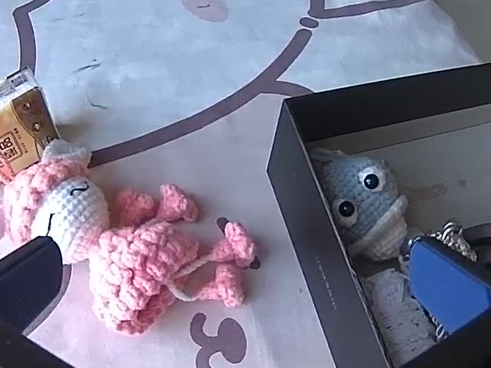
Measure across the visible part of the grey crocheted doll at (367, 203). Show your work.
Physical size ≈ 5.9 cm
Edges: (349, 155), (389, 258)
Apparent size = √((389 − 349)² + (258 − 155)²) = 110 px
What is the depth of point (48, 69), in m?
0.359
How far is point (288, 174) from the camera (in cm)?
27.9
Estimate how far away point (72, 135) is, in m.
0.327
